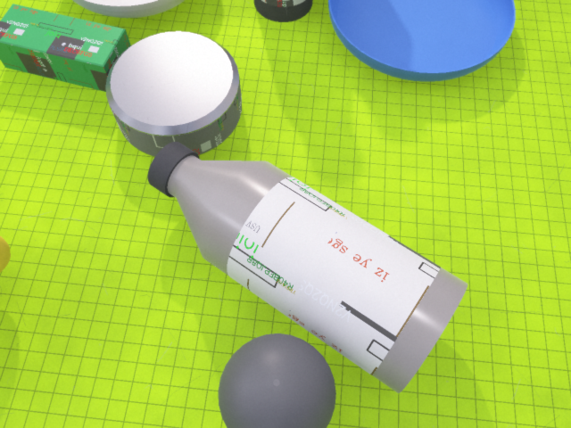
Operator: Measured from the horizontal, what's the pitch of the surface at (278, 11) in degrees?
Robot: 90°
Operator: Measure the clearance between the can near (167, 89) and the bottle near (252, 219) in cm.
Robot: 1 cm
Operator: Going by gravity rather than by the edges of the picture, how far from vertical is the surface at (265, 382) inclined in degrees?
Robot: 81°
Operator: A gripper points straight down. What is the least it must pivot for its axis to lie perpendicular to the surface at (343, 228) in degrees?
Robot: 21°
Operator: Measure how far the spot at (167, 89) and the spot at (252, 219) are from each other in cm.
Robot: 12 cm
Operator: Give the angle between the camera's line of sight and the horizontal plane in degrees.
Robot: 63°
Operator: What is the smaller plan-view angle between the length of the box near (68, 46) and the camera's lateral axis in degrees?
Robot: 16°
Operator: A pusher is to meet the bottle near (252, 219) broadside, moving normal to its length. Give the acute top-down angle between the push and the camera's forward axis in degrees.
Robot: 35°
